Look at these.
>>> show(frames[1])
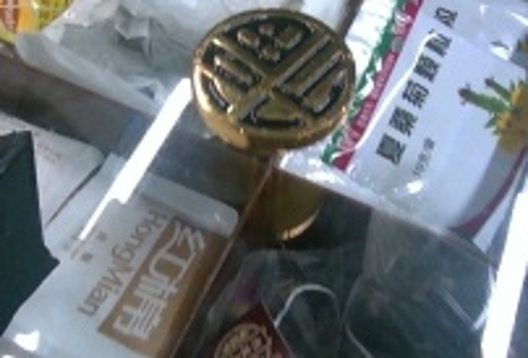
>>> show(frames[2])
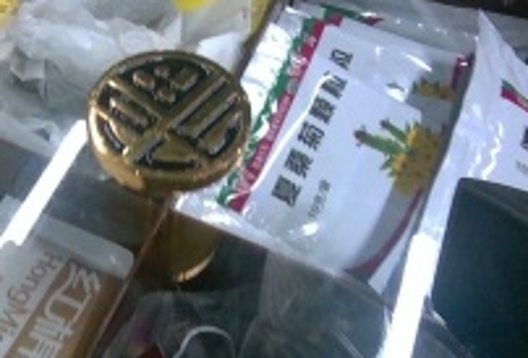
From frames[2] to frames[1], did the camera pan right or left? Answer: left
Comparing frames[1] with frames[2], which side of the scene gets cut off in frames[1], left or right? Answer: right
